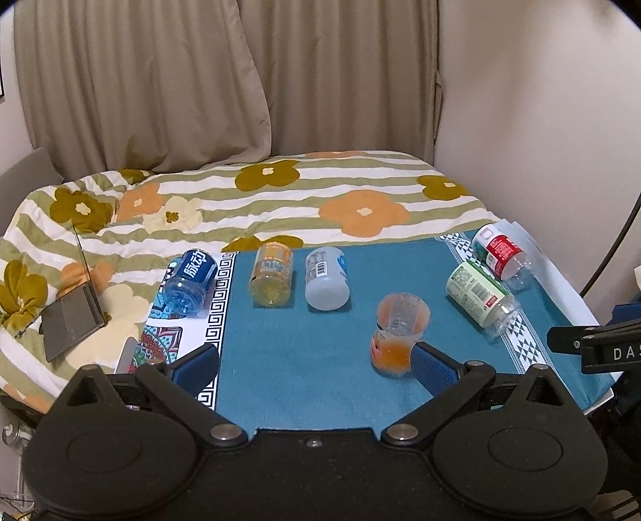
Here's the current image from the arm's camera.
Does nudging the white bottle at (327, 278) on its right side, as the camera sees it, move it farther or closer, relative to the red-label bottle at (500, 256)?
1. closer
2. farther
Answer: 2. farther
If your gaze crosses the photo side to side and lands on the blue bottle at (188, 282) earlier than the green-label bottle at (478, 296), which edge is it heading toward, right or left?
1. left
2. right
Answer: 2. right
If tape were laid horizontally from the left edge of the picture, which would it reach only using more tape, the orange-label bottle at (271, 275) or the red-label bottle at (500, 256)?
1. the orange-label bottle
2. the red-label bottle
Answer: 2. the red-label bottle
If I tell you to grab whichever is farther right in the image, which do you take, the orange-label bottle at (271, 275) or the green-label bottle at (478, 296)?
1. the green-label bottle
2. the orange-label bottle
Answer: 1. the green-label bottle
